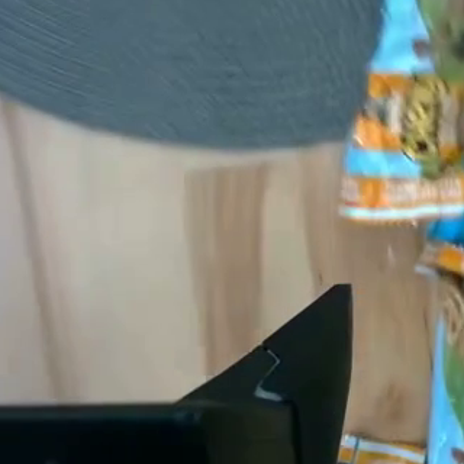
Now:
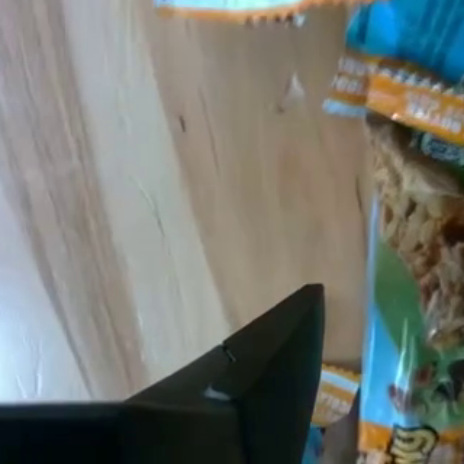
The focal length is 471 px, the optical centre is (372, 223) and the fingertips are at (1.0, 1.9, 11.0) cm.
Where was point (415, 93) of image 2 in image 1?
out of view
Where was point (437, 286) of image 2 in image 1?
out of view
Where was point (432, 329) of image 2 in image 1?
out of view
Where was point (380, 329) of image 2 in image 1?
[446, 405]
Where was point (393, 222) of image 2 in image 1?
[456, 332]
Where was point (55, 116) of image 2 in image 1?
[242, 268]
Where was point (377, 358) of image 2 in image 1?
[442, 429]
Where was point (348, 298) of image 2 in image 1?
[418, 392]
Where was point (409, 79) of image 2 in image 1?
out of view
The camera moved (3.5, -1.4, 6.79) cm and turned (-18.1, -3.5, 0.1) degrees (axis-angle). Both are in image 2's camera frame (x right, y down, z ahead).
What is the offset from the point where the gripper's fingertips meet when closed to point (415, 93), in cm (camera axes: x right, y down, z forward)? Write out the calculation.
Same point in image 1: out of view, so can't triangulate
Estimated depth ~ 9.1 cm
Right of the camera = (x - centre x) * depth / focal length = (415 - 372) * 9.1 / 471 = 0.8 cm
Down from the camera = (y - centre y) * depth / focal length = (93 - 223) * 9.1 / 471 = -2.5 cm
From the fingertips = (right, down, depth) - fingertips = (0.8, -2.5, 9.1) - (1.0, 1.9, 11.0) = (-0.2, -4.4, -1.9) cm
Between the fingers? no
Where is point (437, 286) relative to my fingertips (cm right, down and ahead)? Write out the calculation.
Same point in image 1: out of view, so can't triangulate
Estimated depth ~ 10.2 cm
Right of the camera = (x - centre x) * depth / focal length = (437 - 372) * 10.2 / 471 = 1.4 cm
Down from the camera = (y - centre y) * depth / focal length = (286 - 223) * 10.2 / 471 = 1.4 cm
From the fingertips = (right, down, depth) - fingertips = (1.4, 1.4, 10.2) - (1.0, 1.9, 11.0) = (0.4, -0.5, -0.8) cm
Between the fingers? yes
